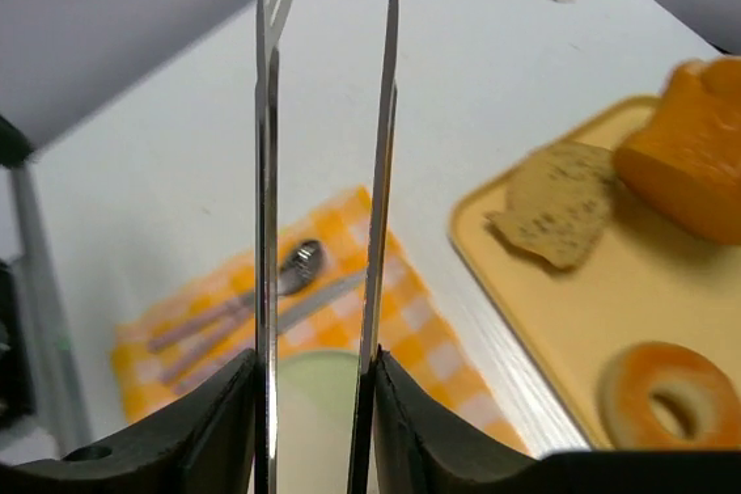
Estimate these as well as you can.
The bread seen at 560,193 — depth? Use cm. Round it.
43 cm.
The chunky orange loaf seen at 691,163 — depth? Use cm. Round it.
32 cm.
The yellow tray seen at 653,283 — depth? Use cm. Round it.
40 cm.
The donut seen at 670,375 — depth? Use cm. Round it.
35 cm.
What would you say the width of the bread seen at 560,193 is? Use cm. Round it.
9 cm.
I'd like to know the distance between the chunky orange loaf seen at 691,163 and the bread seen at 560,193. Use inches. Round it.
5 in.
